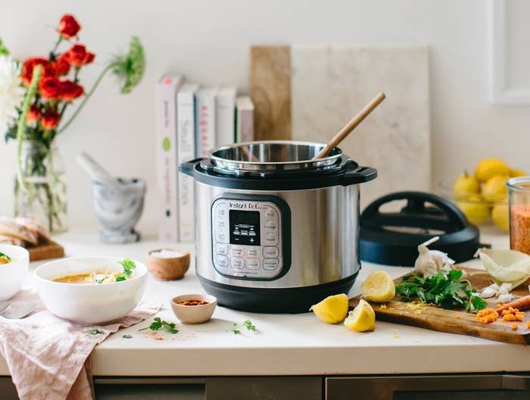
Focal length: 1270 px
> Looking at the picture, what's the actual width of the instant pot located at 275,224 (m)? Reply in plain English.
Just about 0.32 m.
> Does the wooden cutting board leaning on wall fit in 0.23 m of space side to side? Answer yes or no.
No.
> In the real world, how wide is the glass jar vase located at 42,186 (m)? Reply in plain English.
About 0.10 m, judging by the image.
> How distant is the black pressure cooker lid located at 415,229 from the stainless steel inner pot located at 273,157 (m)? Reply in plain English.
My estimate is 0.40 m.
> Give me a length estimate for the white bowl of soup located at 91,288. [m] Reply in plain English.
About 0.17 m, I think.
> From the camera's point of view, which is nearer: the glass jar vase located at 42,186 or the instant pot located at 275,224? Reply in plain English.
The instant pot.
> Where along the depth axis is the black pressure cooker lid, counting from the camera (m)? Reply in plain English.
Estimated at 2.48 m.
